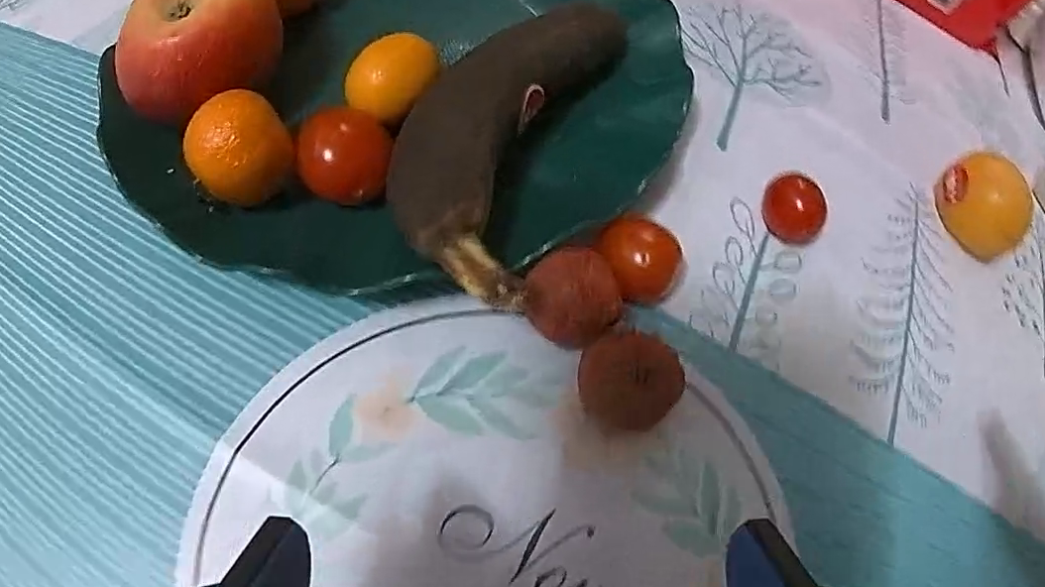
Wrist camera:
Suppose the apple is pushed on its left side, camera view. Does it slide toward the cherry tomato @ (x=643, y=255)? yes
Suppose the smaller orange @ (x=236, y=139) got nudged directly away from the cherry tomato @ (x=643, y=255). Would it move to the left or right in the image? left
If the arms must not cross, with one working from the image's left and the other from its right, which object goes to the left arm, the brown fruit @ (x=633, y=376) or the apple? the apple
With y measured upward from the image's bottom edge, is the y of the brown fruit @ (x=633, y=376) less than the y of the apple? yes
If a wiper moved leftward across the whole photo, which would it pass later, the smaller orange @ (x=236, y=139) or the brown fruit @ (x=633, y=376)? the smaller orange
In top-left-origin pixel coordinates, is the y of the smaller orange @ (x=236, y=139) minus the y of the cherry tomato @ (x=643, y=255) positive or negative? negative
